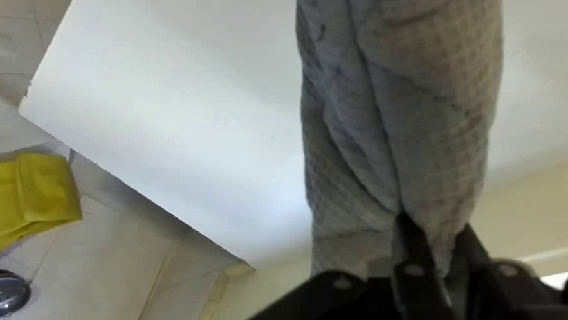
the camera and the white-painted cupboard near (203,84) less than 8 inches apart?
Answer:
nope
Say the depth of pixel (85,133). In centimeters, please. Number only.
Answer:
55.3
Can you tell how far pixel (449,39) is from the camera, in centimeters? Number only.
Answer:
12.8
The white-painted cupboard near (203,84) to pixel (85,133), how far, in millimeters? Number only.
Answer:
185
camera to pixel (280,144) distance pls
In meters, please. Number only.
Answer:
0.457
